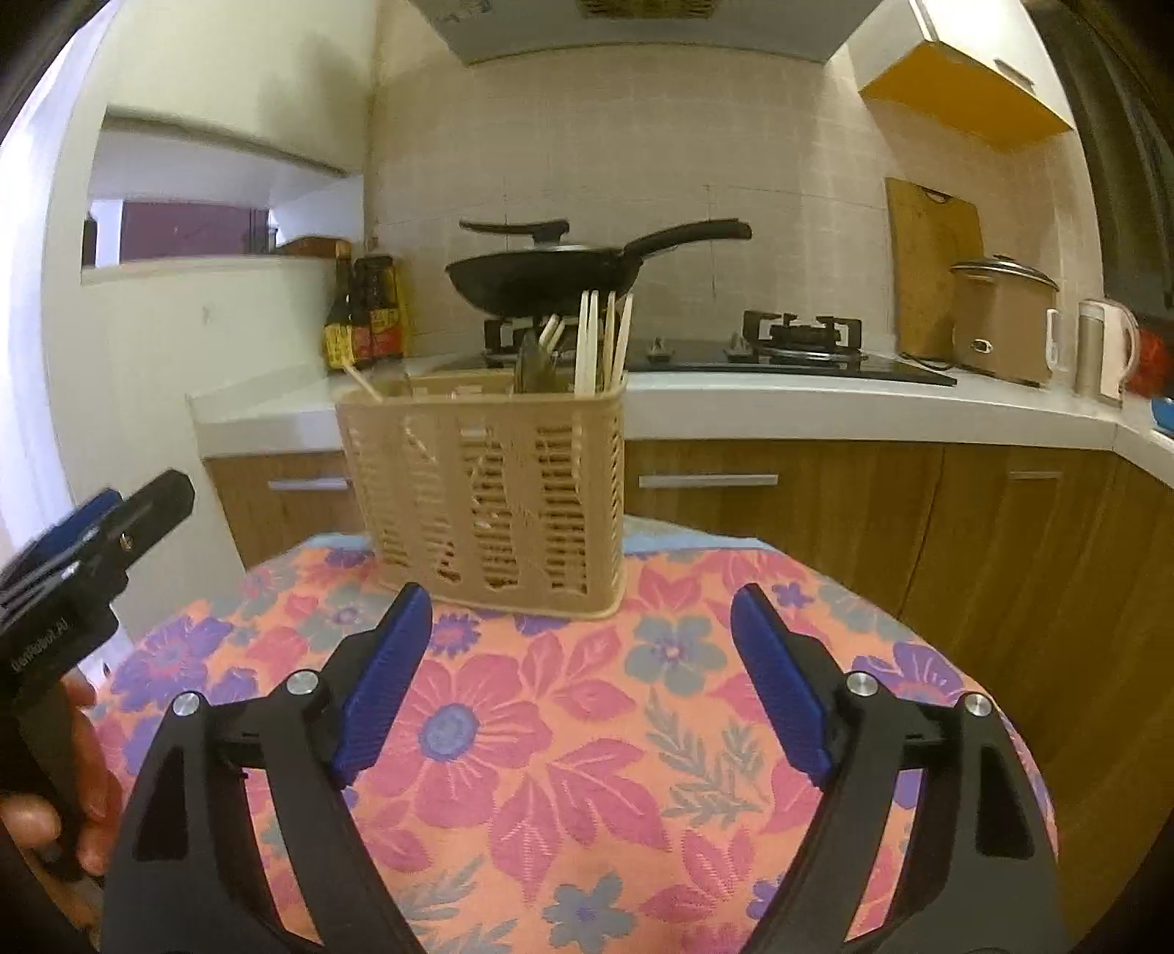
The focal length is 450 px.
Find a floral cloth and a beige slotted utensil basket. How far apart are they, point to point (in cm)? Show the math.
Floral cloth: at (577, 787), depth ≈ 16.8 cm
Beige slotted utensil basket: at (491, 494), depth ≈ 25.4 cm
Difference in the image plane ≈ 13.8 cm
Depth difference = 25.4 − 16.8 = 8.6 cm
Total distance = √(difference in the image plane² + depth difference²) = √(13.8² + 8.6²) = 16.3 cm
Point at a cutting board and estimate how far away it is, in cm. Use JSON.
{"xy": [935, 227], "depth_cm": 73.0}
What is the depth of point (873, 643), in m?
0.227
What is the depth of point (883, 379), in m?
0.465
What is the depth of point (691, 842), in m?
0.136
